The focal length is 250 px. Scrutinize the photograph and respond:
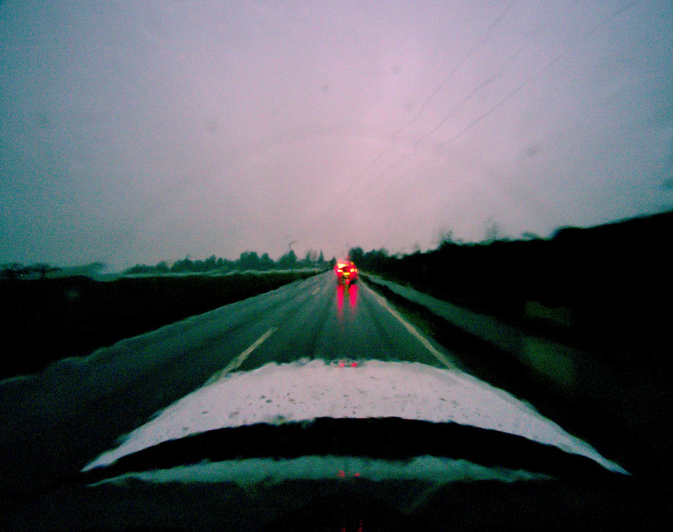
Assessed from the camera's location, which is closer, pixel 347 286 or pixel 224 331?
pixel 224 331

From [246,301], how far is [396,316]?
854 cm

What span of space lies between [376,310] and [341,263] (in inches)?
551

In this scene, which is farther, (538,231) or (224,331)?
(538,231)

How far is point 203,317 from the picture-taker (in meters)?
9.12

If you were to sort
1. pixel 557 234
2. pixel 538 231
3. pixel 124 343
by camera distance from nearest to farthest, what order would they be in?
pixel 124 343
pixel 557 234
pixel 538 231

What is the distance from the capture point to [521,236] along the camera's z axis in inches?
944

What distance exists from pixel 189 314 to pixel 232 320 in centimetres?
384

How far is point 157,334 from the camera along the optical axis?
6.87 meters

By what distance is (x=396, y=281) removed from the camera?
25.9 metres

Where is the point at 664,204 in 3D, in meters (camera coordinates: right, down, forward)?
(18.42, -3.36, 14.36)

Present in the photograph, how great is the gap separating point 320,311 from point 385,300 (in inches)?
160

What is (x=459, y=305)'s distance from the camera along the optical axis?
1109cm

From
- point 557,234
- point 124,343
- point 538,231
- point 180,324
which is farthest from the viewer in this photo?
point 538,231

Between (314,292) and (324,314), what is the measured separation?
7.28 metres

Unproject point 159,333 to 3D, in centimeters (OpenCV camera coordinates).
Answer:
(-491, 185, 679)

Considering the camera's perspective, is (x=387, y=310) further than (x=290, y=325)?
Yes

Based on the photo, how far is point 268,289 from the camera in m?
20.3

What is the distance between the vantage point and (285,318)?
7601 millimetres

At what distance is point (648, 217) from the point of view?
13.3 meters

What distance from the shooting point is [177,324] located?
7.79 metres

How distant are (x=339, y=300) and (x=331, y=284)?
1.58 metres

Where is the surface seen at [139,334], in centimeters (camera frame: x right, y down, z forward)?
(-555, 191, 691)
